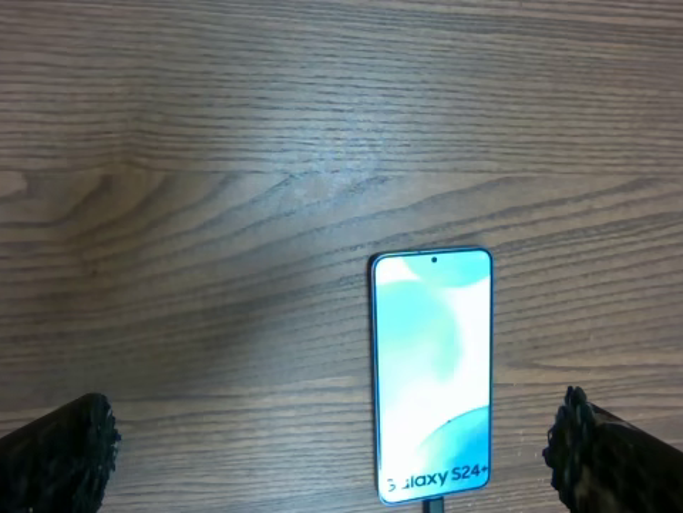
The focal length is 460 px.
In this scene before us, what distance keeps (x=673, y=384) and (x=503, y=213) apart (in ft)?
0.627

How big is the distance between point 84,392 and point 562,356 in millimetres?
293

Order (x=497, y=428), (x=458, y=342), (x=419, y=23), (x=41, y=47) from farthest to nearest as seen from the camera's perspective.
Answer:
(x=497, y=428) → (x=458, y=342) → (x=419, y=23) → (x=41, y=47)

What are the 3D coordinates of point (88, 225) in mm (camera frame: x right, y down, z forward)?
(-130, -16, 237)

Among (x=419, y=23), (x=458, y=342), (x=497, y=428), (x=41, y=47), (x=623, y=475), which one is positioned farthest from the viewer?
(x=497, y=428)

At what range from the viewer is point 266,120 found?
0.248 metres

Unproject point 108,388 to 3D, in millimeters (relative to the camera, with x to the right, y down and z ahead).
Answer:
(-127, 72, 250)

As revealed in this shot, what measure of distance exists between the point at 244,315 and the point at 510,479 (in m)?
0.214

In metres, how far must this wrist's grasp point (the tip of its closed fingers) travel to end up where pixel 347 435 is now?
0.203

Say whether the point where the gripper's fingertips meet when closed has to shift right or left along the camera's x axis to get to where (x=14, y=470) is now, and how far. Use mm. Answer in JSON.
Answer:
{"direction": "left", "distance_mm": 47}

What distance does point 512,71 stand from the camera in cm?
27.4

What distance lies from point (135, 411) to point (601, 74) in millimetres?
342

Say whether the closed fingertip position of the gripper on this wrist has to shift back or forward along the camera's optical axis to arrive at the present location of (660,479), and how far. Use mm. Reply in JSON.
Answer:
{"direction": "back", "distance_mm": 27}

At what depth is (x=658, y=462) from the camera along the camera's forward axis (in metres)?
0.069

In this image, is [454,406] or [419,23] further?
[454,406]

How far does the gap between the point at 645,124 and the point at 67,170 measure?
344mm

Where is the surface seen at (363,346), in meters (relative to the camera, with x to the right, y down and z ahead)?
(0.013, 0.054, 0.277)

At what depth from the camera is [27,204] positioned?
230 millimetres

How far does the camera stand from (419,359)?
276 millimetres

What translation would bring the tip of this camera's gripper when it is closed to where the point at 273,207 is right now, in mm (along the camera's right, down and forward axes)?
(-36, -61, 160)

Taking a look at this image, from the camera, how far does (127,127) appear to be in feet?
0.769

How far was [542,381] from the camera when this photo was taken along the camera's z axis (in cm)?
30.8

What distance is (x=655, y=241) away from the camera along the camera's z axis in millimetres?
311

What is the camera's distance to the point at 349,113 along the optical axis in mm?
256

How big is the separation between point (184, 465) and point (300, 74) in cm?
22.9

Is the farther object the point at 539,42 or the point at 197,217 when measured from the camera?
the point at 539,42
